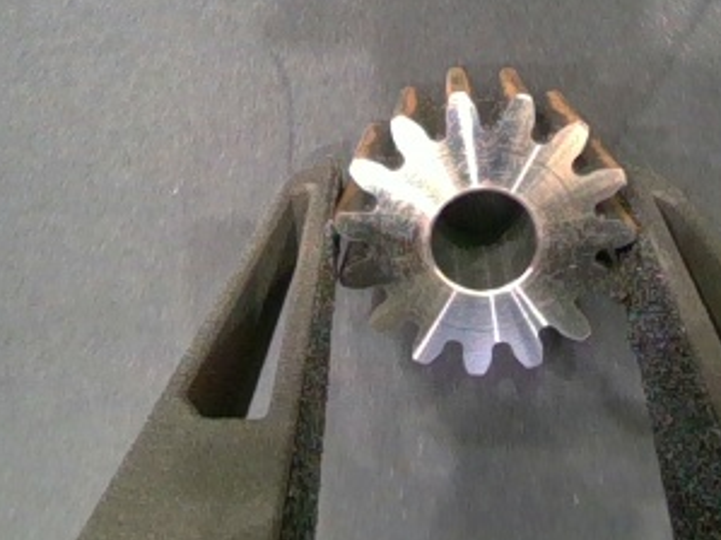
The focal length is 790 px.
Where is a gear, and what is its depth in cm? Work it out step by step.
Location: (483, 249)
Edges: (418, 361), (534, 109)
Size in pixels = √((534 - 418)² + (361 - 109)²) = 277 px
Real size ≈ 4.3 cm
Depth = focal length · real size / size in pixels = 790 · 4.3 / 277 = 12.3 cm
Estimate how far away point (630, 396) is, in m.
0.15
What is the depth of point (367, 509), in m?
0.16
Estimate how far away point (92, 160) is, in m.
0.14
